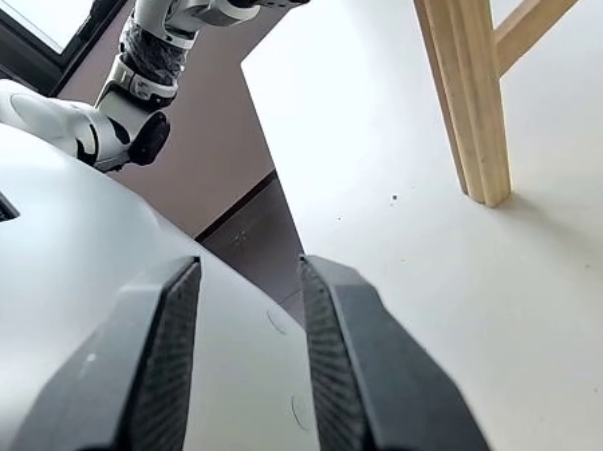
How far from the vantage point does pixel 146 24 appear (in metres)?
0.364

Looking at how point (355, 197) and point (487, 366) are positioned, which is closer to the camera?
point (487, 366)

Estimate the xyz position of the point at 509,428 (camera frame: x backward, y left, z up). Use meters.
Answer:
(-0.249, -0.123, -0.121)

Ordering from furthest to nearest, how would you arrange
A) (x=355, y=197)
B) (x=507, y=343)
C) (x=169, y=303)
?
(x=355, y=197) → (x=507, y=343) → (x=169, y=303)

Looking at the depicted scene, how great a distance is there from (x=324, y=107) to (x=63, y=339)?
0.504 meters

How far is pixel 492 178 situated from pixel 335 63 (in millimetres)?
380

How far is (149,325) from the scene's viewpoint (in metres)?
0.067

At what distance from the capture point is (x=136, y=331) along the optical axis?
6.6 centimetres

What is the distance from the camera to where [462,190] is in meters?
0.357

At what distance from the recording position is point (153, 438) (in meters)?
0.063

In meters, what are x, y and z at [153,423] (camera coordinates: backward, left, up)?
(-0.063, 0.024, -0.032)

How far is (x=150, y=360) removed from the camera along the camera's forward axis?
0.063 meters

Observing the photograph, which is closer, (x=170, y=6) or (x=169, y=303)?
(x=169, y=303)

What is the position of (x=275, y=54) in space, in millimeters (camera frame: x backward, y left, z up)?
(-803, 52, 331)

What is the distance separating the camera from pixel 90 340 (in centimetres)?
6.4

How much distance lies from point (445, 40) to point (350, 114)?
28.8 centimetres

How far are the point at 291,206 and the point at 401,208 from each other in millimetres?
165

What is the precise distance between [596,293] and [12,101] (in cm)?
42.9

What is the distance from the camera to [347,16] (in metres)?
0.665

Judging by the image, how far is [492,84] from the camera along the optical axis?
0.267 meters

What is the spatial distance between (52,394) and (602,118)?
14.66 inches

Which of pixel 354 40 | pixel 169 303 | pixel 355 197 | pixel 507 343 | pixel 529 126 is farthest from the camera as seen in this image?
pixel 354 40
